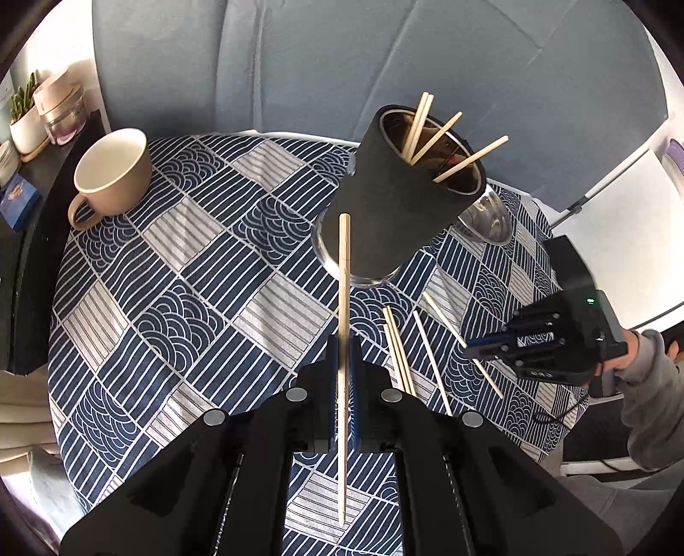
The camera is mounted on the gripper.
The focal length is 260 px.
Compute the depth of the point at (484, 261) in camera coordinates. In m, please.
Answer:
0.400 meters
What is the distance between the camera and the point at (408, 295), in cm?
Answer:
32.1 centimeters
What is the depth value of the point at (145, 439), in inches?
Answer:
6.4 inches
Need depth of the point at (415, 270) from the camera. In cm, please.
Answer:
34.0 centimeters
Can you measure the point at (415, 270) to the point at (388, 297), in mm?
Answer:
61 millimeters
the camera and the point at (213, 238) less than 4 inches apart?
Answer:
No
